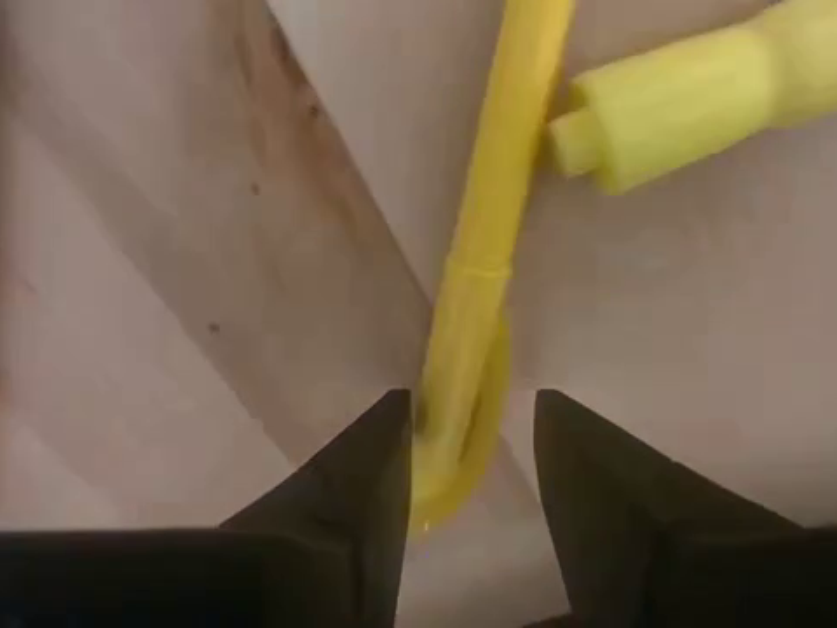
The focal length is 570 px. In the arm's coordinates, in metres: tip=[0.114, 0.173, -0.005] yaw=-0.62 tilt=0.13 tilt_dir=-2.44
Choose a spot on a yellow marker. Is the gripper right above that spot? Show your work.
Yellow marker: at (679, 102)
Spot straight below the gripper: (478, 408)
Error right in the picture ≈ 0.025 m
Error up in the picture ≈ 0.057 m
Picture right, in the arm's axes = (cos(yaw), sin(yaw)) = (cos(-0.62), sin(-0.62)) = (0.814, -0.581)
Picture up, in the arm's axes = (-sin(yaw), cos(yaw)) = (0.581, 0.814)
Move = error right · picture right + error up · picture up = 0.025 · (0.814, -0.581) + 0.057 · (0.581, 0.814) = (0.053, 0.032) m
New position = tip + move = (0.114, 0.173) + (0.053, 0.032) = (0.167, 0.205) m
Length of the move = √(0.053² + 0.032²) = 0.062 m
Lined up (within 0.02 m)? 0.062 ≥ 0.02, so no
